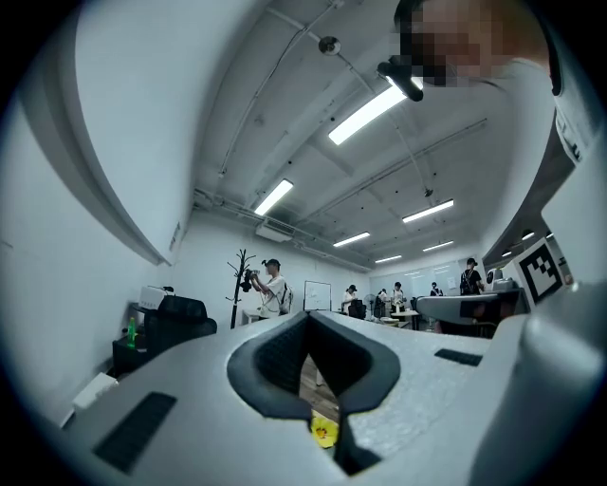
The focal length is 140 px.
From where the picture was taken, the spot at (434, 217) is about 421 centimetres away.
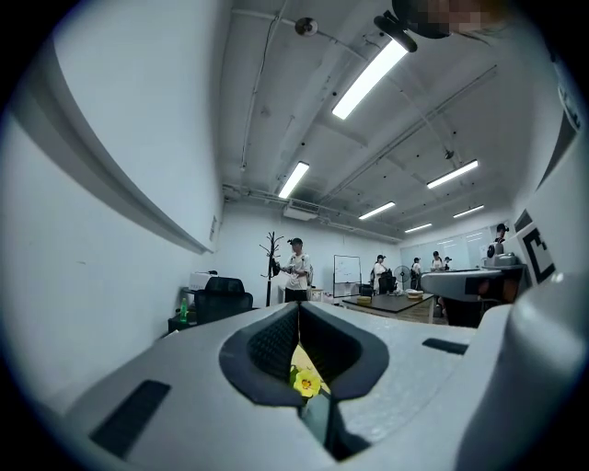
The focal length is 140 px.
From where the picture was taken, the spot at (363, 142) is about 233 centimetres away.
